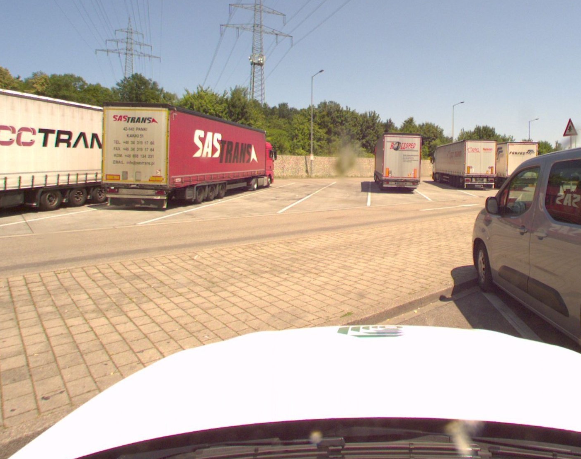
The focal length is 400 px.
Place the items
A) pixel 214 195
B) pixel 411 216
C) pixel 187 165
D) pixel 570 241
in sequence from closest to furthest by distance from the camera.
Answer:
pixel 570 241 → pixel 411 216 → pixel 187 165 → pixel 214 195

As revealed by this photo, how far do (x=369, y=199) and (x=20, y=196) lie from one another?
1473 cm

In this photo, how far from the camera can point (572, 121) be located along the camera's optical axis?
1447 cm

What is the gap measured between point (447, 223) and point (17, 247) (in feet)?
32.0

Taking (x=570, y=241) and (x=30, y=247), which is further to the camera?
(x=30, y=247)

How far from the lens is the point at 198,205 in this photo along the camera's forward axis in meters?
18.5

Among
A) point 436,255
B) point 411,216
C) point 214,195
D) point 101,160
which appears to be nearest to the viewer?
point 436,255

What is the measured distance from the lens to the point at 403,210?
15521 mm

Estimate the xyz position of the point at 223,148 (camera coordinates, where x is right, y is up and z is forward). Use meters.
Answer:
(-3.27, 4.13, 21.25)

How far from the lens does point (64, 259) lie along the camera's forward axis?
797 cm

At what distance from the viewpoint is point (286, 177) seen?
1847 inches

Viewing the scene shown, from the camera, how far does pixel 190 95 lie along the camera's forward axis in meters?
44.9

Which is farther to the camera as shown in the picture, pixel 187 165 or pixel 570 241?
pixel 187 165

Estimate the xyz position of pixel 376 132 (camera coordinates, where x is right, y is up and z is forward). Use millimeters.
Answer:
(13056, 14420, 58353)

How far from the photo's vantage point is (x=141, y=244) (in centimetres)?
940

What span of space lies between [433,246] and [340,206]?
11.0 metres

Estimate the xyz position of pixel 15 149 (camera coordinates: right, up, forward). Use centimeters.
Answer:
(-873, 270, 1477)

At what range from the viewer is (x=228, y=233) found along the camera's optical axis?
1075 cm

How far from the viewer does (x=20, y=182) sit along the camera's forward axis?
15.1 m

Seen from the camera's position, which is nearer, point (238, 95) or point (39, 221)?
point (39, 221)

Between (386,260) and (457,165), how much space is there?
95.5 feet

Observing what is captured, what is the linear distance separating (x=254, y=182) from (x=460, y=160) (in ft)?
55.4

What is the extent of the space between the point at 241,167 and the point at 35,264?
16.8m
